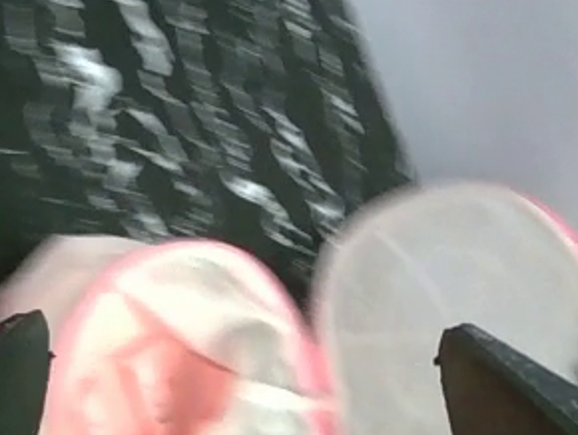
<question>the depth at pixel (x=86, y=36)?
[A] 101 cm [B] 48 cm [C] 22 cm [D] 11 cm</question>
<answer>B</answer>
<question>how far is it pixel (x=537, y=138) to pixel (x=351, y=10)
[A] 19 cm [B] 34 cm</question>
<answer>A</answer>
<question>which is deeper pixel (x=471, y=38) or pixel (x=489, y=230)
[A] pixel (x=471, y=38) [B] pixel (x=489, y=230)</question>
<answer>A</answer>
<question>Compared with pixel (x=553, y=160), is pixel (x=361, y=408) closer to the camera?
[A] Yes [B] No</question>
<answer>A</answer>
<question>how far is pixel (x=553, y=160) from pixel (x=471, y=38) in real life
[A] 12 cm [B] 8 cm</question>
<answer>A</answer>
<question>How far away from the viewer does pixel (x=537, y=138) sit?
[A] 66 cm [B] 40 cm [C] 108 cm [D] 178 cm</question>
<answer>A</answer>
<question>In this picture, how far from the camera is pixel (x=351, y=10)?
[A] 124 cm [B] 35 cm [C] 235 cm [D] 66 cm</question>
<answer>D</answer>
